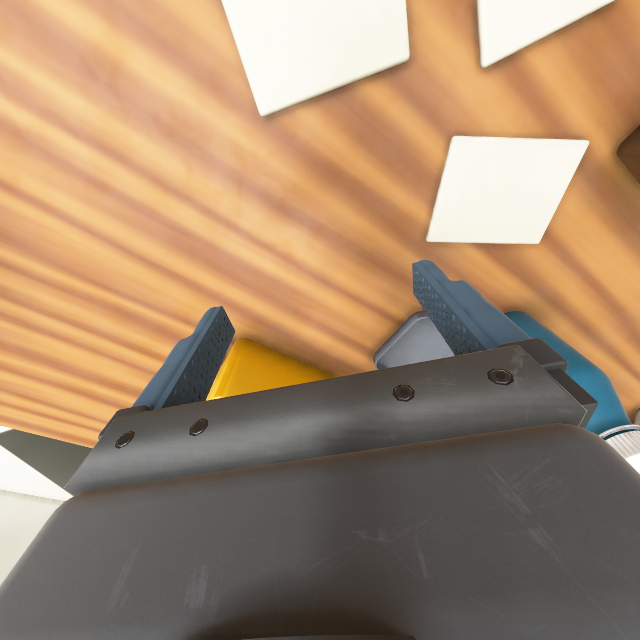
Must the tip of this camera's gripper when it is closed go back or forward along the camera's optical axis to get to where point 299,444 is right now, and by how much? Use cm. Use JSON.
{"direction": "back", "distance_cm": 9.8}

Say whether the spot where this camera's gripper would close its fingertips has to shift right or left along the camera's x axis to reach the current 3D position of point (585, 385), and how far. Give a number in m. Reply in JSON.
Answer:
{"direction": "right", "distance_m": 0.236}

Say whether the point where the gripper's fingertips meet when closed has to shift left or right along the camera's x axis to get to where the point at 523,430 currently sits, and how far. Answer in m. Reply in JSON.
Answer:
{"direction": "right", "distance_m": 0.039}

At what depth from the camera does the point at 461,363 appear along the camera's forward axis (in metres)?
0.061

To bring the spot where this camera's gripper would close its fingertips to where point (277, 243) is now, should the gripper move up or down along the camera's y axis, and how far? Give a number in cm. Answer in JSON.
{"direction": "up", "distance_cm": 6.8}

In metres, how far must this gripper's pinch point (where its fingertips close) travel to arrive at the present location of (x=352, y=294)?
0.158

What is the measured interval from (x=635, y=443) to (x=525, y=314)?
0.505ft

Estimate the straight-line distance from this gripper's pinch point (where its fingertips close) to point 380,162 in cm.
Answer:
16.0

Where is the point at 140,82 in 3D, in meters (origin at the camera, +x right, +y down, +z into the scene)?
(-0.138, -0.183, 0.198)

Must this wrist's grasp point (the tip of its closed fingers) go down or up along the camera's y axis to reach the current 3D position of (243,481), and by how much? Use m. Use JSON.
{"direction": "down", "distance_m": 0.043}

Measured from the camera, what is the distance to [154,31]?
0.601 feet

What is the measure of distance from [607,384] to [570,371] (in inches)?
1.07

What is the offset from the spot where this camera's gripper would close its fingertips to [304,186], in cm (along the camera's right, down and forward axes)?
(-1.3, -11.2, 8.7)

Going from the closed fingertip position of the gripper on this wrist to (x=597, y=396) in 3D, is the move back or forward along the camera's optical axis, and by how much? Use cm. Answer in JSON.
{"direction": "forward", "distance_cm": 6.8}

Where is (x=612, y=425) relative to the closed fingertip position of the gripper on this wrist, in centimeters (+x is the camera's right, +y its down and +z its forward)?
(23.8, 9.7, 5.5)

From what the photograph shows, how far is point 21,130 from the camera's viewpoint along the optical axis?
213mm

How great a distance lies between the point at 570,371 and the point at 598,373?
2.1 cm

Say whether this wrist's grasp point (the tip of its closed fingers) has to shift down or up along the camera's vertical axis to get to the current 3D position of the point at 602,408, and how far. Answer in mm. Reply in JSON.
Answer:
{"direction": "down", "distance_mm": 86}

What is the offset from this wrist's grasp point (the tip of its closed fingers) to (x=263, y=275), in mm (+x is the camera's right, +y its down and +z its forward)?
(-62, -38, 136)

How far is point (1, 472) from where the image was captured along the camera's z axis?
2.056 meters
